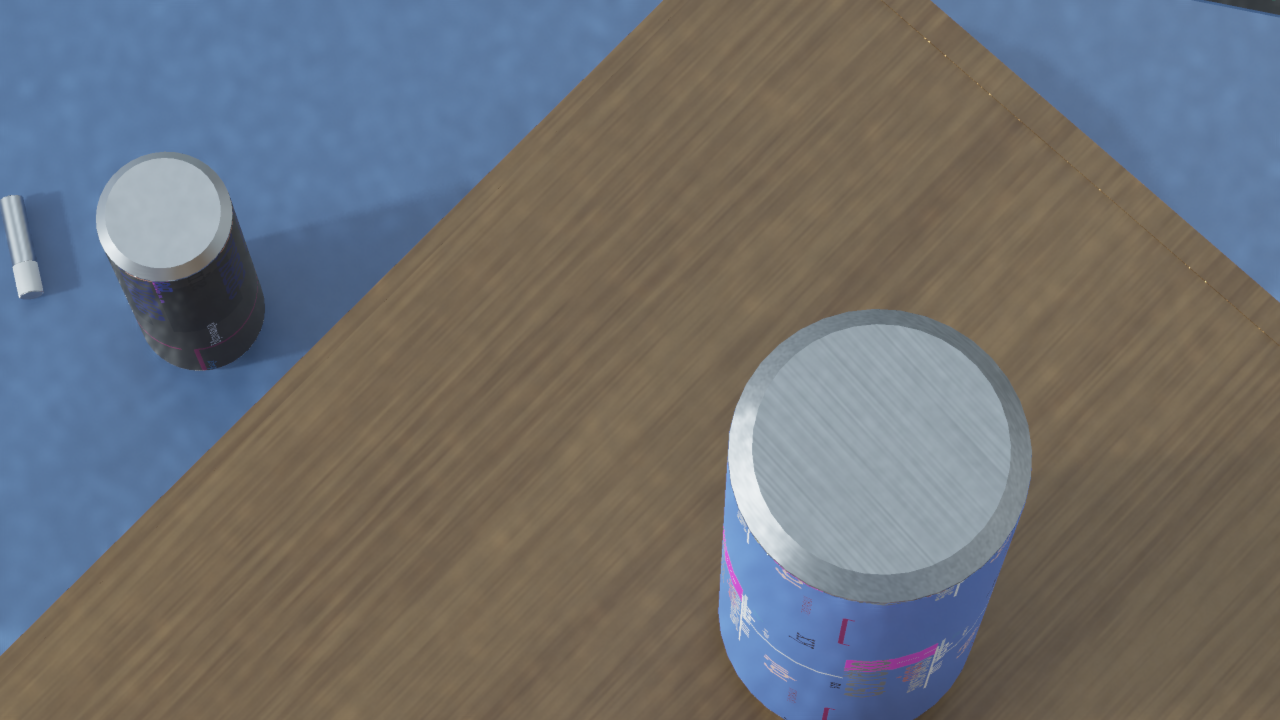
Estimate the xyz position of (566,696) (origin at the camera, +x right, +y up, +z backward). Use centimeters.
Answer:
(-1.5, -6.9, -78.5)

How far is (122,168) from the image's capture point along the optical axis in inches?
58.45

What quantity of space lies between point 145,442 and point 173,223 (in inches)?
5.76

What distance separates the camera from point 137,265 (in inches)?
57.92

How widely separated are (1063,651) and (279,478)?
16.7 centimetres

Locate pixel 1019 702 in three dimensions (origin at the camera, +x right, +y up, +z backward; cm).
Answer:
(7.8, -7.1, -78.4)

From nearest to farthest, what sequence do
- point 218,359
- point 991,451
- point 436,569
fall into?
point 991,451 → point 436,569 → point 218,359

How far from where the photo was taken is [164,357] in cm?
158.9

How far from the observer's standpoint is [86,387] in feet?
5.237

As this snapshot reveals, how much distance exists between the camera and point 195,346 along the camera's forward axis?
155.9 centimetres

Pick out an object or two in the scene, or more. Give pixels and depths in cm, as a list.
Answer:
- battery (21,247): 160.3 cm

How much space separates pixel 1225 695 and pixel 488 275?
178mm

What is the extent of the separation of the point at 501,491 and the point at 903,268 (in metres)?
0.098

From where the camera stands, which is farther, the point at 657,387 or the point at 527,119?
the point at 527,119

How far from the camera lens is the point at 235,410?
1593 millimetres

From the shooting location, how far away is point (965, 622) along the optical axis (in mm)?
706

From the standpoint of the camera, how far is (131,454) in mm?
1588

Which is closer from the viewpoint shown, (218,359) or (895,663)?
(895,663)
